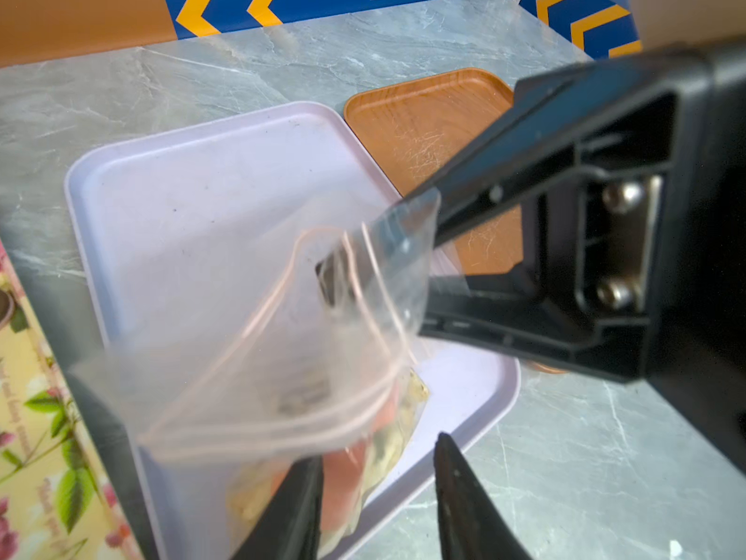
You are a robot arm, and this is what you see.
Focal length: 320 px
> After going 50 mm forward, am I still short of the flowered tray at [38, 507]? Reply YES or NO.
NO
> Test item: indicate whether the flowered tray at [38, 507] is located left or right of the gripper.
Left, I think.
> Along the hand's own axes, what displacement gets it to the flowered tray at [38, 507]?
It's 164 mm left, 74 mm down and 25 mm forward.
